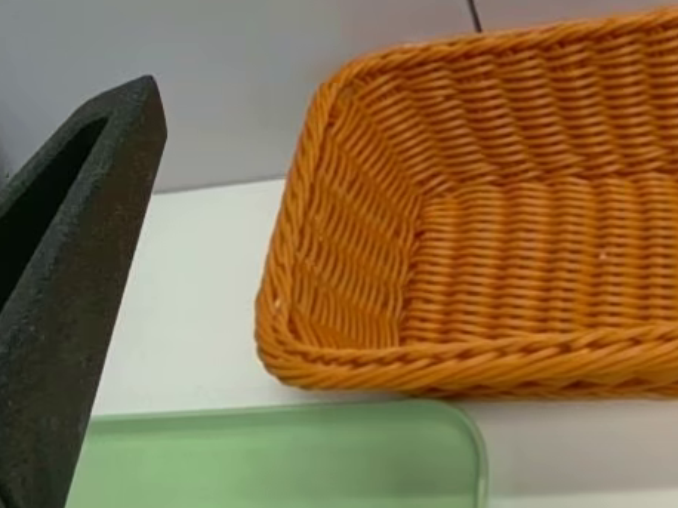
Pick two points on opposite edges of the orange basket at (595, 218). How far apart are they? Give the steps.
Physical size ≈ 18.0 cm
Edges: (604, 19), (615, 395)
Size in pixels = √((615 − 604)² + (395 − 19)²) = 376 px
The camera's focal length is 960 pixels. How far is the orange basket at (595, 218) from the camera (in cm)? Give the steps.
Distance = focal length × physical size ÷ size in pixels = 960 × 18.0 ÷ 376 = 46.0 cm
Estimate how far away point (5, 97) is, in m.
0.56
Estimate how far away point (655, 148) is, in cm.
50.4
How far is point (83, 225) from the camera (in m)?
0.09
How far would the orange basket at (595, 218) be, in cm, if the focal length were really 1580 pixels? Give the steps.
Distance = focal length × physical size ÷ size in pixels = 1580 × 18.0 ÷ 376 = 75.6 cm
